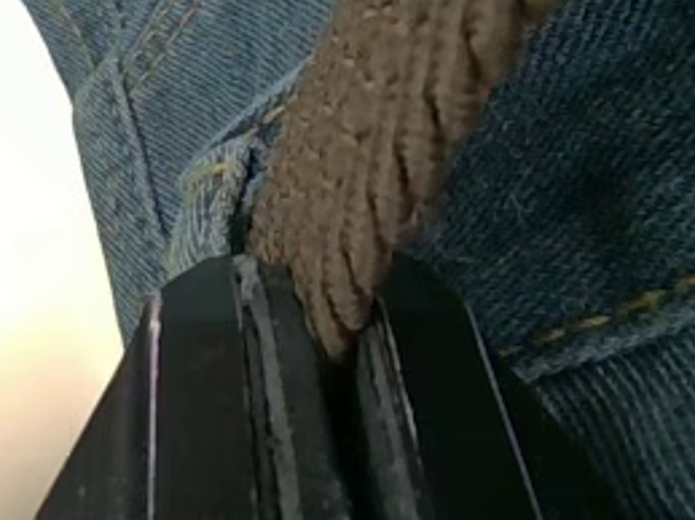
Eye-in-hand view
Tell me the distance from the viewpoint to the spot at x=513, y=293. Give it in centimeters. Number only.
10.2
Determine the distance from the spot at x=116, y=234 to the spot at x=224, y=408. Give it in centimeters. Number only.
10.9
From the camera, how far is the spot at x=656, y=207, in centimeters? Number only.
9.3
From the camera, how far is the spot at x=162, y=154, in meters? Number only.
0.161
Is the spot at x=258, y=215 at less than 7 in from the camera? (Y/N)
Y
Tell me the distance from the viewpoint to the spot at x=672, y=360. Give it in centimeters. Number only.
9.0
